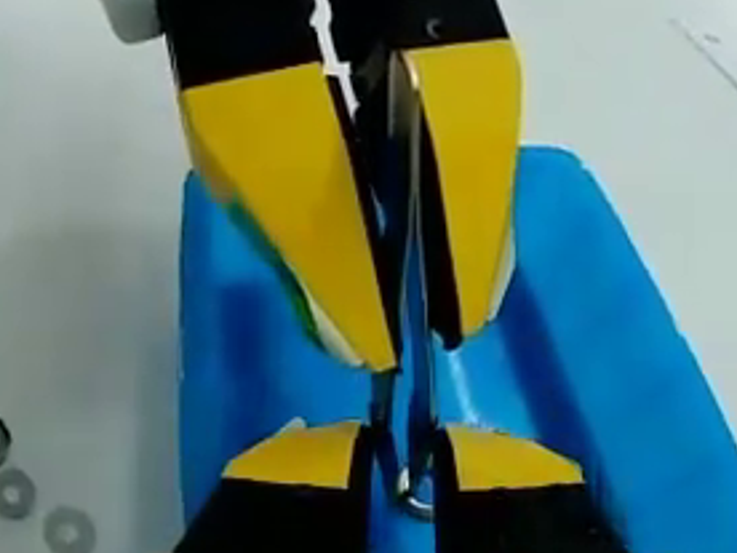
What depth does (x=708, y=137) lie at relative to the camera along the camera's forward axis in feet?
0.93

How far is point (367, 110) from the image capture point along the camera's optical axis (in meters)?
0.10

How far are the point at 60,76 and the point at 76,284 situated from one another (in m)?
0.14

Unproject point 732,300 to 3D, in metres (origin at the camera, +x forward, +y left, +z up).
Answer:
(0.210, -0.156, -0.017)

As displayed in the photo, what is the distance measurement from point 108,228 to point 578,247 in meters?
0.17

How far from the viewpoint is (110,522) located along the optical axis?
0.14m

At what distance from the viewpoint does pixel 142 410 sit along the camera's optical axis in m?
0.16

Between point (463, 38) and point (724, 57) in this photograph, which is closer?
point (463, 38)

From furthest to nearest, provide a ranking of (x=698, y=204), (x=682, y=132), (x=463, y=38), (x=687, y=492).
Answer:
1. (x=682, y=132)
2. (x=698, y=204)
3. (x=687, y=492)
4. (x=463, y=38)

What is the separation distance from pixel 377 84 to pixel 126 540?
135mm

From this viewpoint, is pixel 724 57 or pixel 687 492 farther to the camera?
pixel 724 57

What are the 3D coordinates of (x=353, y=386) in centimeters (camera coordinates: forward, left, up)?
(17.2, 0.5, -3.4)

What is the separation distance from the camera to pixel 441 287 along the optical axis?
0.291 ft

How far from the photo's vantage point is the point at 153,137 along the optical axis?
23.2cm

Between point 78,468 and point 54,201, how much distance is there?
11.1 centimetres

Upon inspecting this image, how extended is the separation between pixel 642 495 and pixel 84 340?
0.18 m

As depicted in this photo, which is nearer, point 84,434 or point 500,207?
point 500,207

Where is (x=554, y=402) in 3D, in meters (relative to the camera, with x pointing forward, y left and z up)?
(0.172, -0.058, -0.042)

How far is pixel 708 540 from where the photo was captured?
113 millimetres

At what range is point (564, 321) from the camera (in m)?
0.18

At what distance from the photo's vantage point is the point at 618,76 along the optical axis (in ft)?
1.02

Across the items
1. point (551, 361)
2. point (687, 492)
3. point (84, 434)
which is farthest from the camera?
point (551, 361)
